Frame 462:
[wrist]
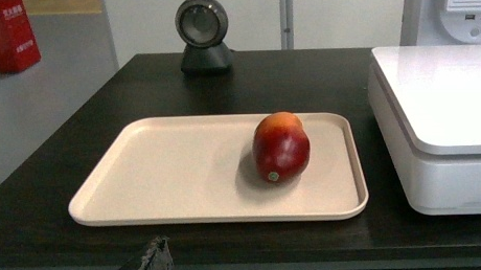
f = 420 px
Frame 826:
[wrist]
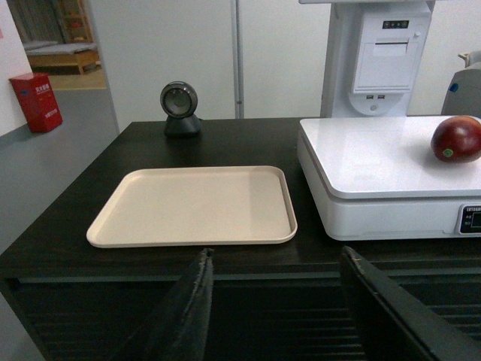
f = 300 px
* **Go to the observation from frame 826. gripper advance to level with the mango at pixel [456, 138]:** 11.4 inches.
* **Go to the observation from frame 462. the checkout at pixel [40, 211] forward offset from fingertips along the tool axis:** 10.5 inches.
